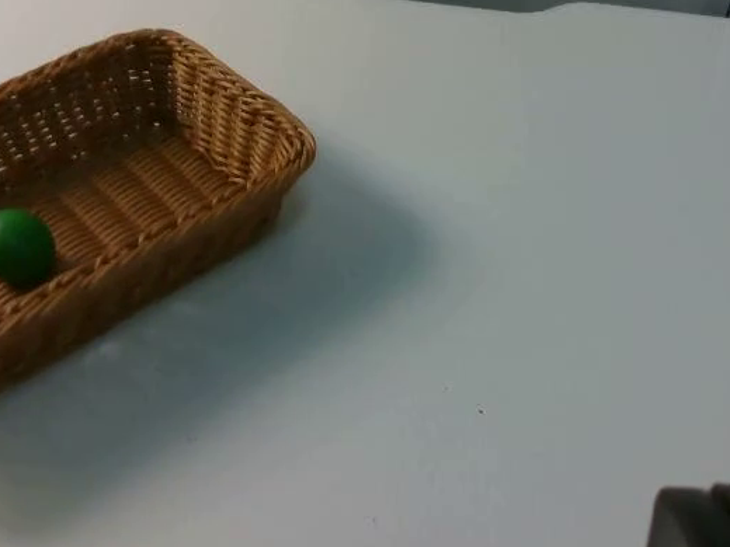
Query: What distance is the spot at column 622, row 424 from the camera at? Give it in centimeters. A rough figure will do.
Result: 44 centimeters
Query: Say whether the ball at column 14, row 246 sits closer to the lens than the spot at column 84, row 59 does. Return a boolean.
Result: true
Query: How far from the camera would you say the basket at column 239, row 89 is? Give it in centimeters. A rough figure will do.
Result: 55 centimeters
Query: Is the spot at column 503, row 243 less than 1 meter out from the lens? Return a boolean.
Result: true
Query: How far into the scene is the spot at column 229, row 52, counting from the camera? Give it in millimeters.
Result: 694 millimeters
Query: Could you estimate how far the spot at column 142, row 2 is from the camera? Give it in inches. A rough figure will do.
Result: 29 inches
